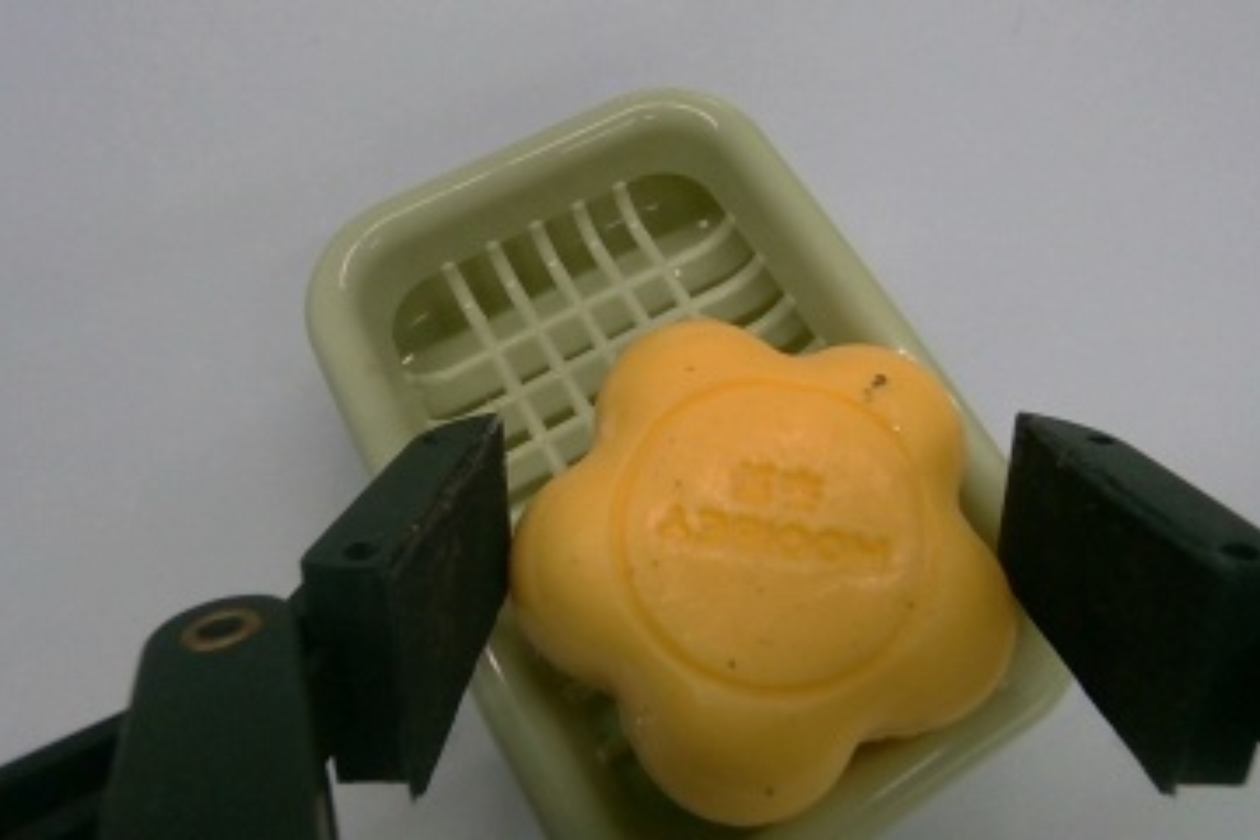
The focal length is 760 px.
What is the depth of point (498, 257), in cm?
14.1
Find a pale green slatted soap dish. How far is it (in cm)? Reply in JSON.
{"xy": [635, 222], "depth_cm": 14.8}
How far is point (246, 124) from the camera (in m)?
0.17
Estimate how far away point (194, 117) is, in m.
0.17
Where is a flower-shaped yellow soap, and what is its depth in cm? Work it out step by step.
Pixel: (761, 582)
Endpoints: (612, 372), (925, 727)
Apparent size = √((925 − 612)² + (727 − 372)²) = 473 px
Physical size ≈ 5.8 cm
Distance = focal length × physical size / apparent size = 760 × 5.8 / 473 = 9.3 cm
